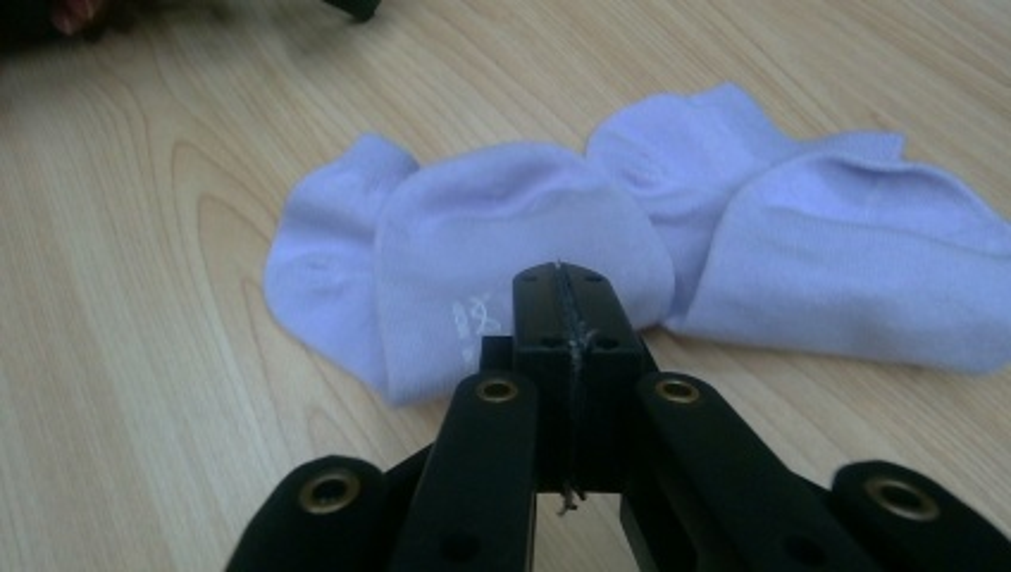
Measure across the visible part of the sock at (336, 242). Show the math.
Physical size ~ 6.9 cm
Endpoints: (321, 354), (350, 149)
Size in pixels = sqrt((350 - 321)**2 + (354 - 149)**2) = 207 px
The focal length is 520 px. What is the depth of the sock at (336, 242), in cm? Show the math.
Depth = focal length * physical size / size in pixels = 520 * 6.9 / 207 = 17.3 cm
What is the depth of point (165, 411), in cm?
14.9
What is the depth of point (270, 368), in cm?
15.4
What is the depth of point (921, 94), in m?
0.202
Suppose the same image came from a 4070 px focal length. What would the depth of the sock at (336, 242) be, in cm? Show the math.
Depth = focal length * physical size / size in pixels = 4070 * 6.9 / 207 = 135.7 cm
